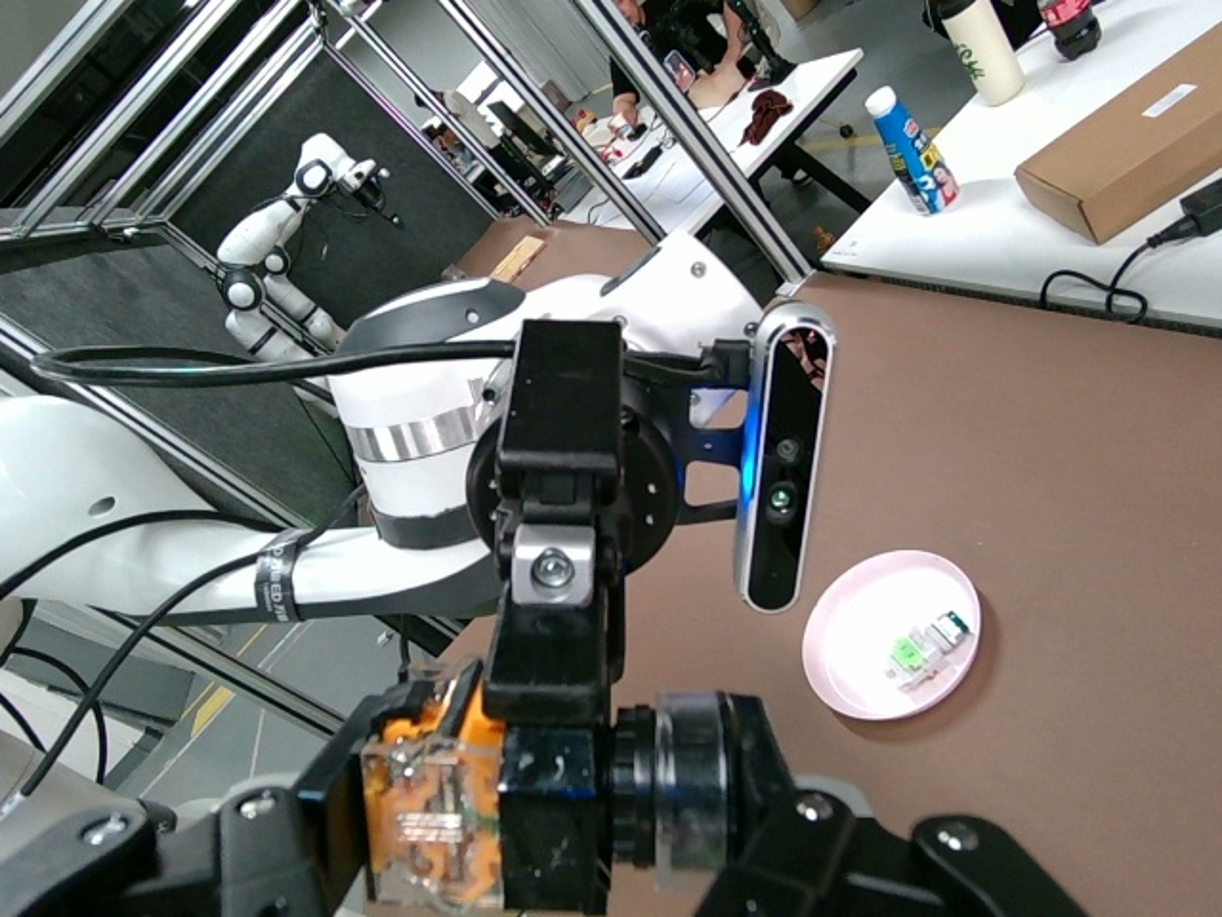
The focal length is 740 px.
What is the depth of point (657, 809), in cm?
12.1
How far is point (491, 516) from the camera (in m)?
0.237
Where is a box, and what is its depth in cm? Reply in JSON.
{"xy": [1152, 142], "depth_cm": 81.9}
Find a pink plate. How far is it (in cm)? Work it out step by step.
Location: (892, 593)
Edges: (804, 635), (978, 635)
Size in pixels = 978 − 804 = 174 px
Actual size ≈ 17.2 cm
Depth = focal length × actual size ÷ size in pixels = 740 × 17.2 ÷ 174 = 73.1 cm
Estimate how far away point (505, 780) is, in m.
0.116
